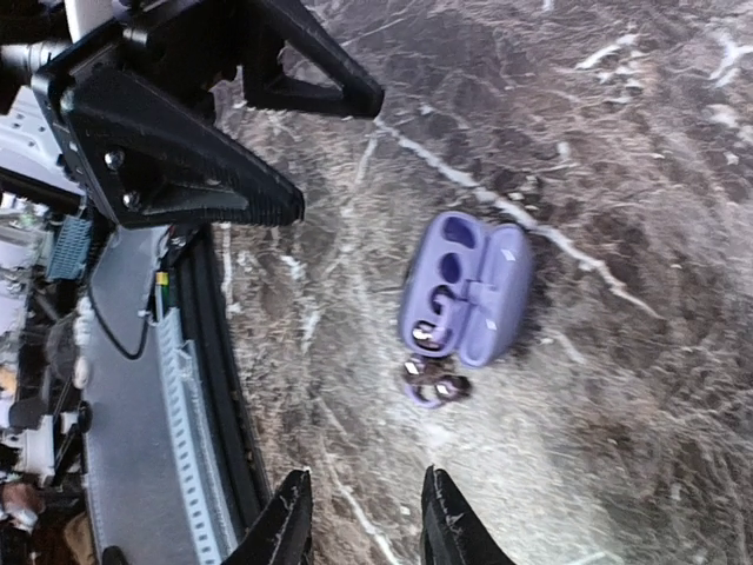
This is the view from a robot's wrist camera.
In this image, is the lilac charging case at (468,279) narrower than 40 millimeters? No
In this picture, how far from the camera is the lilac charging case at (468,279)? I'd say 169 millimeters.
